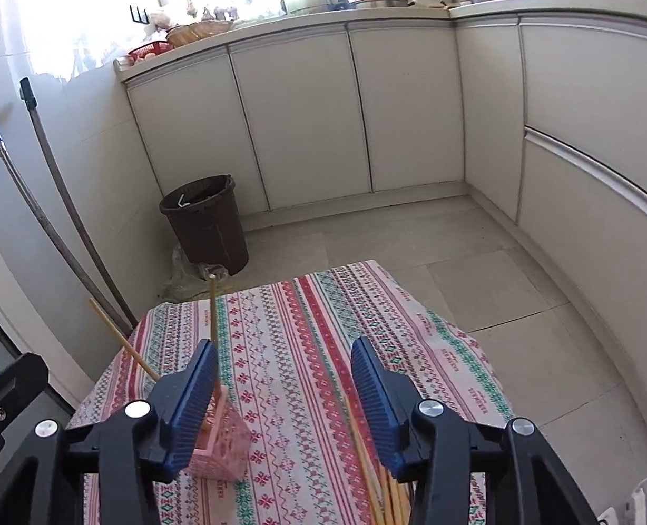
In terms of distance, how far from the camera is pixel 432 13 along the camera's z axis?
2.757ft

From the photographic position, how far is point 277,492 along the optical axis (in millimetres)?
278

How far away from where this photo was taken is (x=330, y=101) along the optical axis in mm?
1022

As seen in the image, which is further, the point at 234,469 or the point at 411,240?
the point at 411,240

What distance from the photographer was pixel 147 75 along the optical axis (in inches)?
34.49

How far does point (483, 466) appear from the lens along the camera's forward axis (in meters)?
0.066

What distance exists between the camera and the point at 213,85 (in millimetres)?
940

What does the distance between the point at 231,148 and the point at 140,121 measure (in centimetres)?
36.5

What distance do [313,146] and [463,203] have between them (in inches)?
25.92

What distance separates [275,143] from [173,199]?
40.9cm

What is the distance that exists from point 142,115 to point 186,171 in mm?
281

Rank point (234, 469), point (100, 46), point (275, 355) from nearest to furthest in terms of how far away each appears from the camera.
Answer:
point (234, 469)
point (275, 355)
point (100, 46)

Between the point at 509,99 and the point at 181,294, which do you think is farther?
the point at 181,294

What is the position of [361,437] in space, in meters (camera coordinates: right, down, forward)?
(0.046, 0.193, 0.323)

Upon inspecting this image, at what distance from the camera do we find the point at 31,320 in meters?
0.349

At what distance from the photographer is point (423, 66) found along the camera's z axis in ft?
3.166

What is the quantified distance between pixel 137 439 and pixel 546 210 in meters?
0.979

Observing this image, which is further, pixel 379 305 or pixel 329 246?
pixel 329 246

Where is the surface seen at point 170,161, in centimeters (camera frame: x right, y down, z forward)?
(-56.1, -38.0, 107.2)

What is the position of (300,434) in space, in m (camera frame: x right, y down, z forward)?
(-0.022, 0.197, 0.335)

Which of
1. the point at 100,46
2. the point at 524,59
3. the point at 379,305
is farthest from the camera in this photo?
the point at 100,46

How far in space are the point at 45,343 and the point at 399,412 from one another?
556mm

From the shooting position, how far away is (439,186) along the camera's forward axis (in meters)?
1.253
